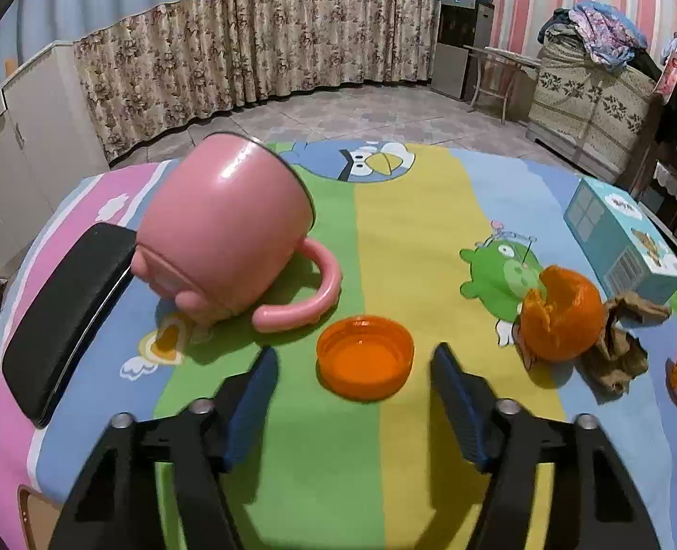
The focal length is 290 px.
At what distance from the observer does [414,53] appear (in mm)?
2047

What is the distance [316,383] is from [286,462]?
0.037 meters

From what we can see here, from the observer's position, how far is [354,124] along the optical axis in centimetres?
154.1

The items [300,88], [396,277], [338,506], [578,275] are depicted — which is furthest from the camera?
[300,88]

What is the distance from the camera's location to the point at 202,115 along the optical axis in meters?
1.678

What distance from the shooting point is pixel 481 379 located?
3.45 inches

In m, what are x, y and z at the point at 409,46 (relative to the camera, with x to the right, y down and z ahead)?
(0.605, -2.059, 1.976)

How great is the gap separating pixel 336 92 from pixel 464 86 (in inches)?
43.94

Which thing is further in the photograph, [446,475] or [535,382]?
[535,382]

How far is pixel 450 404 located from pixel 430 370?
31mm

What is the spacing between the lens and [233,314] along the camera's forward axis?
0.126 metres

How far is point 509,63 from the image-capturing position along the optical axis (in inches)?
62.14

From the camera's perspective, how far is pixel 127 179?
24.6 centimetres

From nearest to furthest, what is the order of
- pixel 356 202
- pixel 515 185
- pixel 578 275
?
pixel 578 275 < pixel 356 202 < pixel 515 185

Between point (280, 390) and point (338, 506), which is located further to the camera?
point (280, 390)

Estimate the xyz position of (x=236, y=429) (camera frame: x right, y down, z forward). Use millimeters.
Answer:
(-29, 43, 70)

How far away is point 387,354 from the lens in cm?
11.9

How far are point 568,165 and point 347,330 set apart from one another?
2.113 meters

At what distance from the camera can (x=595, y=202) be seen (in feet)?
0.521

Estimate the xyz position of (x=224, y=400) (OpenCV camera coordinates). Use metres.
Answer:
(-0.036, 0.038, 0.080)

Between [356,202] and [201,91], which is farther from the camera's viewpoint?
[201,91]

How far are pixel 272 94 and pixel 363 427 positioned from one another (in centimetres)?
235.1

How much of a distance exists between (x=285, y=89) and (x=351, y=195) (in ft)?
7.206
